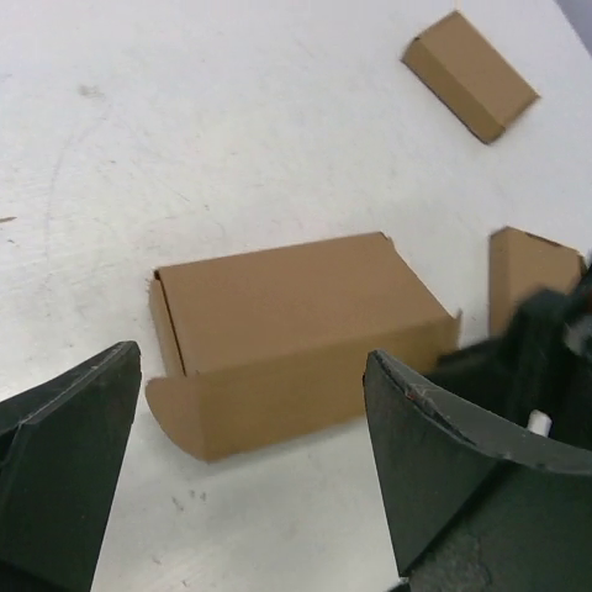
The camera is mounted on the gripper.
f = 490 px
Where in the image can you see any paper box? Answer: (294,327)
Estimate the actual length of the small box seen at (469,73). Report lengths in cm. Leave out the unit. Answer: 13.1
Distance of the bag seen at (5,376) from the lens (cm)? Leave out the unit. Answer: No bag visible
